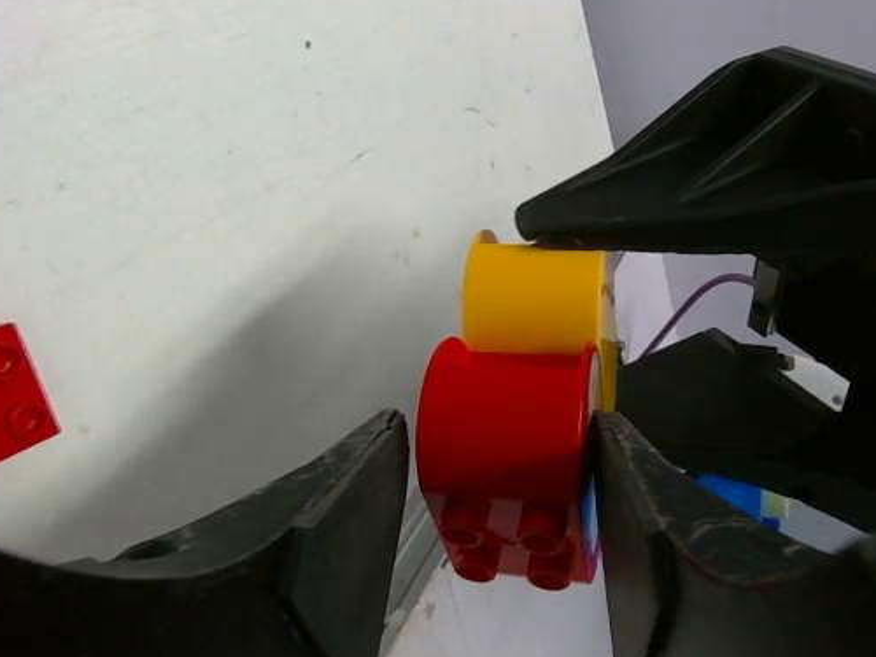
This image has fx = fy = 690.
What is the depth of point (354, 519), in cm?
10.4
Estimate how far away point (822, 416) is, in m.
0.201
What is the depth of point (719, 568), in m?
0.064
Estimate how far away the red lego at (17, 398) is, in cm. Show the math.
Actual size ≈ 3.1 cm
Endpoints: (17, 330), (17, 452)
Apparent size = 452 − 330 = 122 px
Distance = focal length × actual size / apparent size = 690 × 3.1 / 122 = 17.5 cm
